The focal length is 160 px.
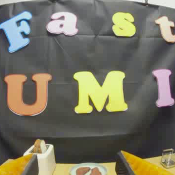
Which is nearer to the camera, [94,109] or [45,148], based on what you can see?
[45,148]

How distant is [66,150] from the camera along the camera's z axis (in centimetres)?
92.3

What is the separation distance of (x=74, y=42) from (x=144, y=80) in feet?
1.817

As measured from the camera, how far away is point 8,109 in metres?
0.941

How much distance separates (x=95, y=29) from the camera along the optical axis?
1.072 m

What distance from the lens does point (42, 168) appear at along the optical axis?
2.053 ft

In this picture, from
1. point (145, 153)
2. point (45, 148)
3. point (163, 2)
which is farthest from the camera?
point (163, 2)

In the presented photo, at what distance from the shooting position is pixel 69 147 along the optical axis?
92.8cm

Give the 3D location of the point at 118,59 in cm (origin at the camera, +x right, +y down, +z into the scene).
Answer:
(21.2, -21.6, 105.4)

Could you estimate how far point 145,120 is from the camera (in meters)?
0.997

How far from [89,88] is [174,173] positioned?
2.491ft

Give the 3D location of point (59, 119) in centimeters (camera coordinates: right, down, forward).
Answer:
(-17.0, 22.7, 95.5)

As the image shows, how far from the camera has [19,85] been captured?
0.969 m

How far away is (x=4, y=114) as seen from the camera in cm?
92.9

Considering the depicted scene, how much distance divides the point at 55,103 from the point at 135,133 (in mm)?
562

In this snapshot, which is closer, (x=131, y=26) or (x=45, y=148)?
(x=45, y=148)

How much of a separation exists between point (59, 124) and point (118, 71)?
54.0 centimetres
